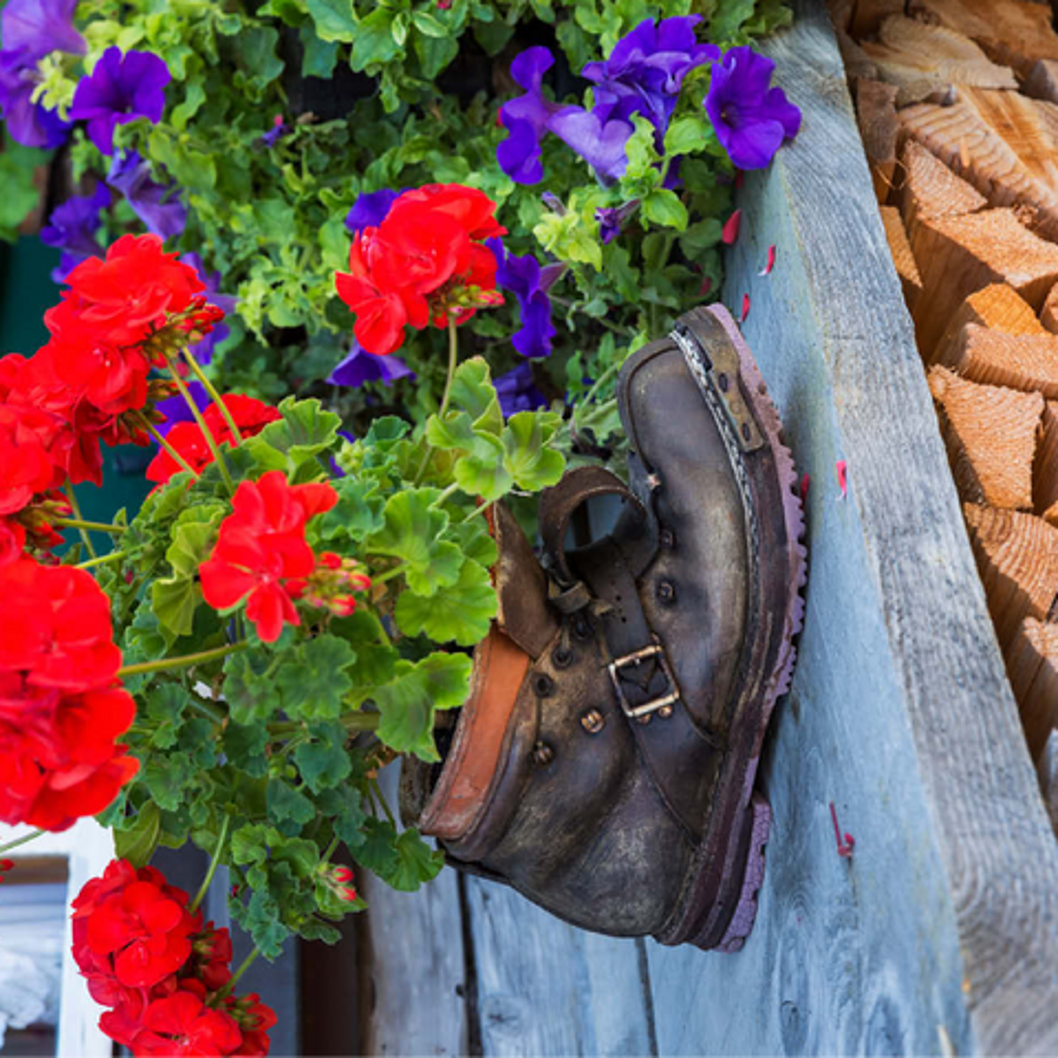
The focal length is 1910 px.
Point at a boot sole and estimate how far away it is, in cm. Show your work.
Location: (737, 796)
Edges: (724, 951), (732, 320)
Apparent size = √((732 - 724)² + (951 - 320)²) = 631 px
Actual size ≈ 30.1 cm
Depth = focal length × actual size / apparent size = 1910 × 30.1 / 631 = 91.1 cm
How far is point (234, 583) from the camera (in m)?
0.70
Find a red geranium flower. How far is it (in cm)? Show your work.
Location: (422, 265)
Edges: (355, 331), (490, 199)
Apparent size = √((490 - 355)² + (331 - 199)²) = 189 px
Actual size ≈ 8.2 cm
Depth = focal length × actual size / apparent size = 1910 × 8.2 / 189 = 82.9 cm
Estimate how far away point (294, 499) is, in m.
0.72
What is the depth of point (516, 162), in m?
1.03
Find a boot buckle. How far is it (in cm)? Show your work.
Location: (635, 662)
Edges: (644, 646), (644, 715)
Apparent size = 715 - 646 = 69 px
Actual size ≈ 3.2 cm
Depth = focal length × actual size / apparent size = 1910 × 3.2 / 69 = 88.6 cm
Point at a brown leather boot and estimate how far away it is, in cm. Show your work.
Location: (638, 666)
Edges: (571, 922), (726, 314)
Apparent size = √((726 - 571)² + (922 - 314)²) = 627 px
Actual size ≈ 29.2 cm
Depth = focal length × actual size / apparent size = 1910 × 29.2 / 627 = 89.0 cm
